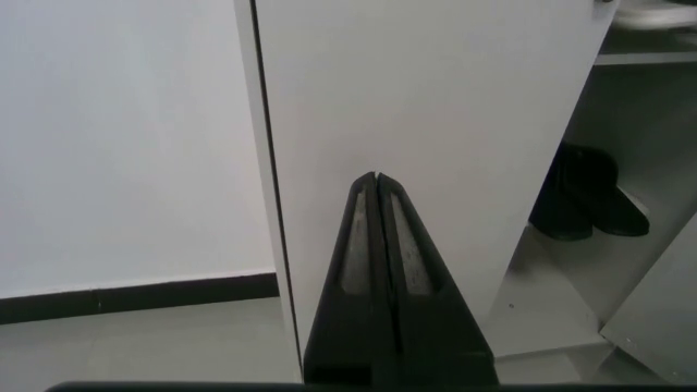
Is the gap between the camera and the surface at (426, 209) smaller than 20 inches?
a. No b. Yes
b

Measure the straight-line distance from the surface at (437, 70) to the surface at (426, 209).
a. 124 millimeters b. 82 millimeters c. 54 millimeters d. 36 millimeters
a

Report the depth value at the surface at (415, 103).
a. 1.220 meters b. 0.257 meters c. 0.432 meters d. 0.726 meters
b

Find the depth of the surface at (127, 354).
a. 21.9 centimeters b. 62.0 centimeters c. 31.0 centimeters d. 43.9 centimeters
b

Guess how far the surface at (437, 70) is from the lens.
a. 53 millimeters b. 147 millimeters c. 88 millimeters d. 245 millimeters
d

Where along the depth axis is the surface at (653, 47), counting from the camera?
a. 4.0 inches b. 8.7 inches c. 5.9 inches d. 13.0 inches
d

